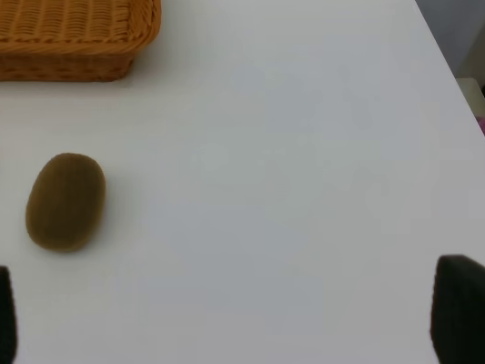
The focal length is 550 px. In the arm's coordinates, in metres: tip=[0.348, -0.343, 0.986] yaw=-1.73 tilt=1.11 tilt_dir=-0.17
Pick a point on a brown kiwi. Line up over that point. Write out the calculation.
Brown kiwi: at (67, 195)
Spot straight below the gripper: below the picture
Gap right in the picture ~ -0.102 m
Gap up in the picture ~ 0.191 m
Picture right, in the arm's axes = (cos(yaw), sin(yaw)) = (cos(-1.73), sin(-1.73)) = (-0.159, -0.987)
Picture up, in the arm's axes = (-sin(yaw), cos(yaw)) = (0.987, -0.159)
Move = gap right * picture right + gap up * picture up = -0.102 * (-0.159, -0.987) + 0.191 * (0.987, -0.159) = (0.205, 0.070) m
New position = tip + move = (0.348, -0.343) + (0.205, 0.070) = (0.553, -0.273) m
Length of the move = sqrt(0.205**2 + 0.070**2) = 0.217 m
Lined up before moving (within 0.02 m)? 0.217 >= 0.02, so no
